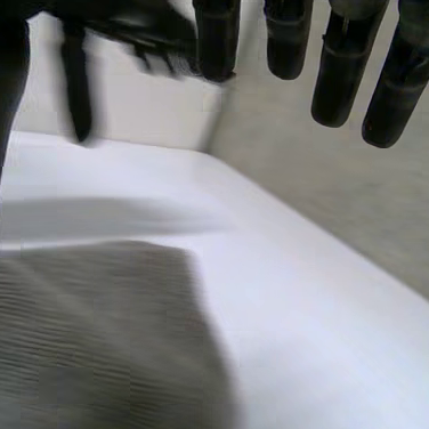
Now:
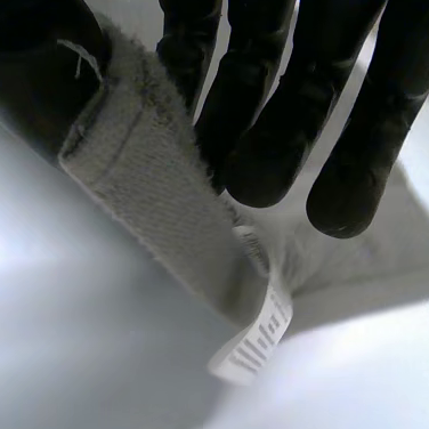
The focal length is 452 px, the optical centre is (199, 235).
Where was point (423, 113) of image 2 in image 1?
out of view
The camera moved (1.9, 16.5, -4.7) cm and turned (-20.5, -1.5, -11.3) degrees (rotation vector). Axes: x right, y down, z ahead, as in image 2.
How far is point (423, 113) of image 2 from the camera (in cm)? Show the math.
In image 1: out of view, so can't triangulate
Depth by eye ≈ 59.8 cm
